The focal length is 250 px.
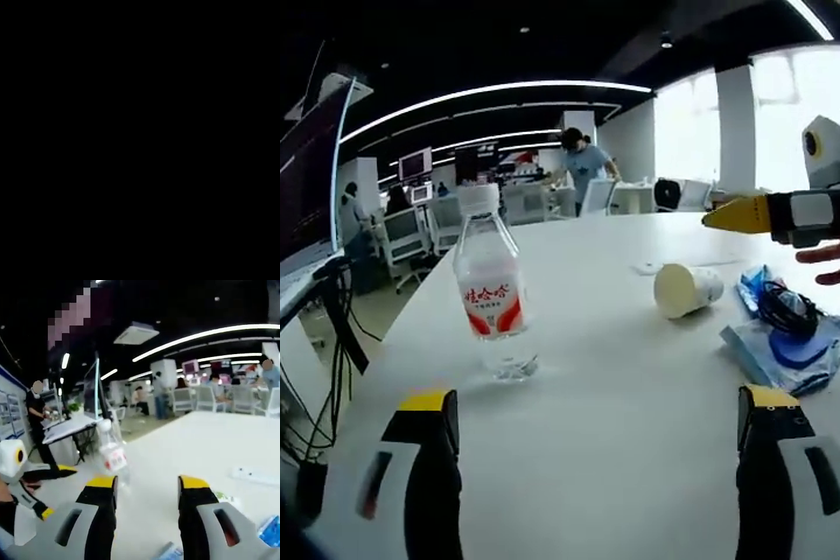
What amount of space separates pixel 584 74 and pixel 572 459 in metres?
4.766

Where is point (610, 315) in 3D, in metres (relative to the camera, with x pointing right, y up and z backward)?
(0.066, -0.046, -0.315)

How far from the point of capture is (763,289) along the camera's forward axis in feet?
0.875

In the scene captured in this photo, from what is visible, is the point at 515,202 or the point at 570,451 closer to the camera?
the point at 570,451

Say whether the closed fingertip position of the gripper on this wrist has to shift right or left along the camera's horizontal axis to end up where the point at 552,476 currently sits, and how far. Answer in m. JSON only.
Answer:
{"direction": "left", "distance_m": 0.023}

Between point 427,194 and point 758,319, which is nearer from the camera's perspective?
point 758,319

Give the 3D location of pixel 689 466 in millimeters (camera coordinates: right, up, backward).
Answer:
(87, -133, -119)

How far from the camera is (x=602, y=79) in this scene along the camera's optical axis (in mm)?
3266

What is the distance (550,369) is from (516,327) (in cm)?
7.1

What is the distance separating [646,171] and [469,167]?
11.157ft

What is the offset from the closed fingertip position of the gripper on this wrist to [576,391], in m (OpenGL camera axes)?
(0.000, -0.047, -0.086)

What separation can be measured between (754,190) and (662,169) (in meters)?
2.146

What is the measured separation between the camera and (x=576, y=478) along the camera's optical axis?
0.129 m

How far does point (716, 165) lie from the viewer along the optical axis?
2662 mm

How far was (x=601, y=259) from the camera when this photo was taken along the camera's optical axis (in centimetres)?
51.3

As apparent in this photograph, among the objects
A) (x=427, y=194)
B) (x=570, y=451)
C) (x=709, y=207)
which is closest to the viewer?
(x=570, y=451)

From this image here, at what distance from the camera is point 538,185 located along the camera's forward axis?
6.374ft

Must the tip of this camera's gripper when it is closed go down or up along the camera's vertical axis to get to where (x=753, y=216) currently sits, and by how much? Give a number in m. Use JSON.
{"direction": "up", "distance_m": 0.097}

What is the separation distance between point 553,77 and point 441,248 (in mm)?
3374

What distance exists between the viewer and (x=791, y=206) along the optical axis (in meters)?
0.102

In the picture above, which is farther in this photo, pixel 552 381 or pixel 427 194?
pixel 427 194

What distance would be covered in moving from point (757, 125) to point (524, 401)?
3292 millimetres

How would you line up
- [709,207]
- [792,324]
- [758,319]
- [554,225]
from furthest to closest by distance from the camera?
[709,207]
[554,225]
[758,319]
[792,324]

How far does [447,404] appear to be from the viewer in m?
0.090

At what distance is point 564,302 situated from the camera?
1.176 feet

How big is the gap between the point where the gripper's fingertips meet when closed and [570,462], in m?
0.080

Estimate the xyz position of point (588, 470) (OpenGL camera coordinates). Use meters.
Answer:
(0.015, -0.133, -0.135)
